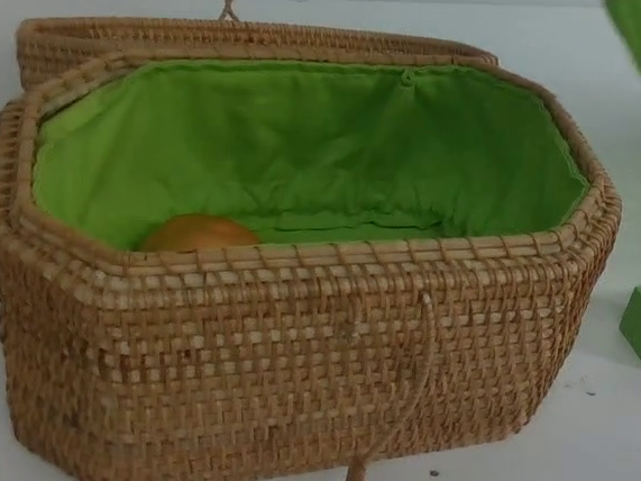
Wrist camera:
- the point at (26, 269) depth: 38 centimetres
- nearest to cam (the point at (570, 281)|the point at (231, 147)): The point at (570, 281)
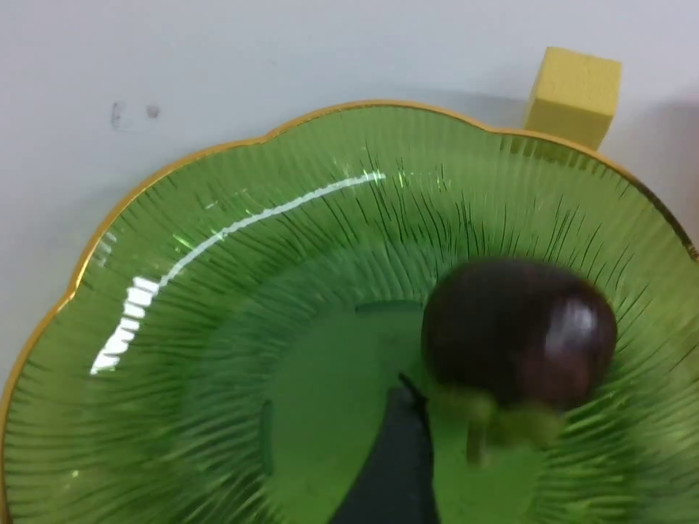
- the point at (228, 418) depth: 22 centimetres
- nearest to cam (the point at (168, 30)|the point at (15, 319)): The point at (15, 319)
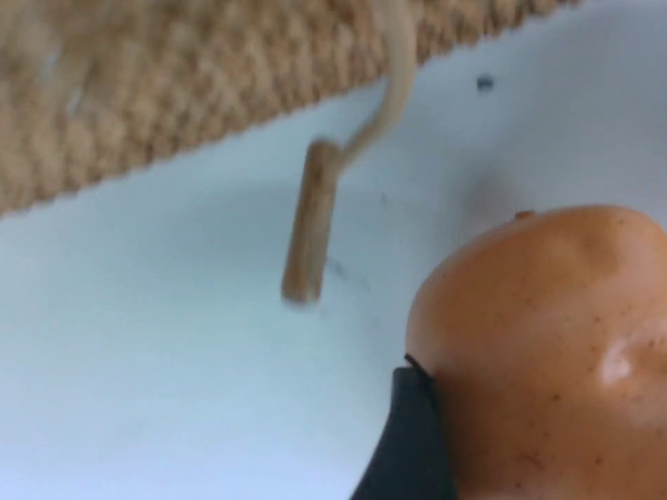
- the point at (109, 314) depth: 17 centimetres
